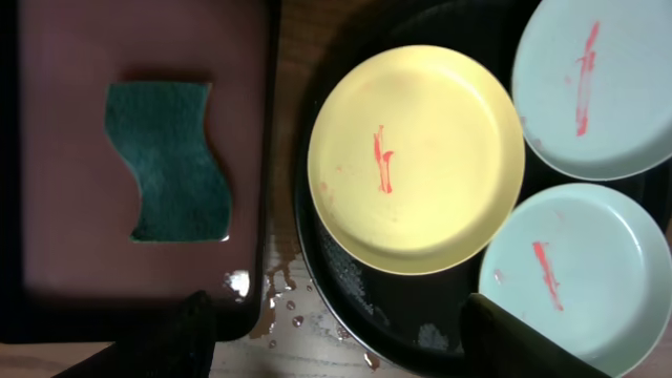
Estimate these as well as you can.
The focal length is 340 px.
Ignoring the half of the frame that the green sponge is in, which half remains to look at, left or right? right
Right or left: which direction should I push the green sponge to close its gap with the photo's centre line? right
